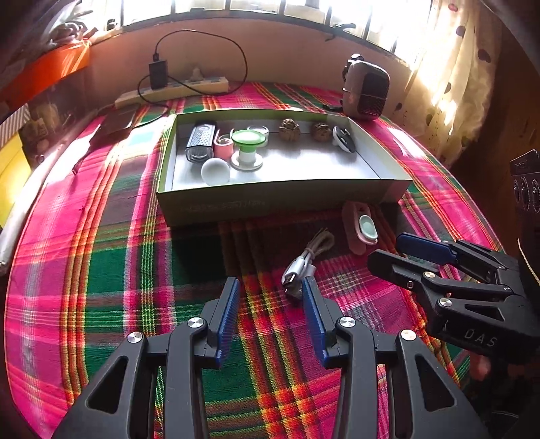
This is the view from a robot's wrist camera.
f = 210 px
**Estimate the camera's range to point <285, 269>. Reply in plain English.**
The distance from the camera to point <285, 269> is 14.2 cm.

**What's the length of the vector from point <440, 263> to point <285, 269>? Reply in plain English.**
The real-world distance between point <440, 263> and point <285, 269> is approximately 13.4 cm.

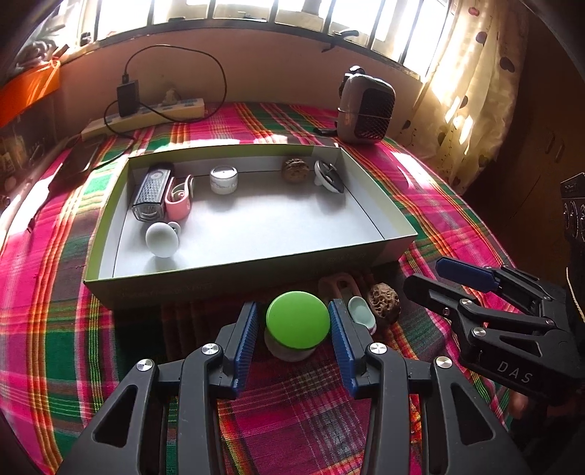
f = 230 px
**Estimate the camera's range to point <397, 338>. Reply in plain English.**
The distance from the camera to point <397, 338> is 14.3 cm.

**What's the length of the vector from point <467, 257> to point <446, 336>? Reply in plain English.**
The real-world distance between point <467, 257> and point <446, 336> is approximately 14.0 cm.

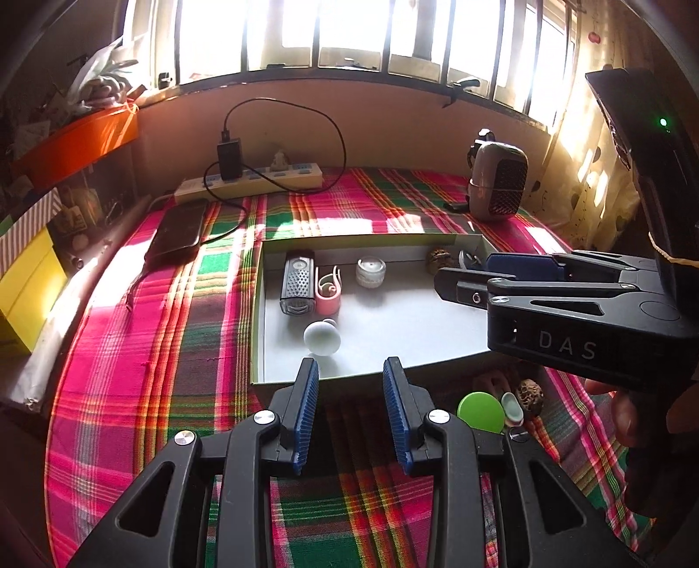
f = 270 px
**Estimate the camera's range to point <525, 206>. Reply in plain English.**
The distance from the camera to point <525, 206> is 68.3 cm.

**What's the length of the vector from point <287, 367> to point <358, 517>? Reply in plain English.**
The real-world distance between point <287, 367> and point <358, 517> is approximately 11.2 cm.

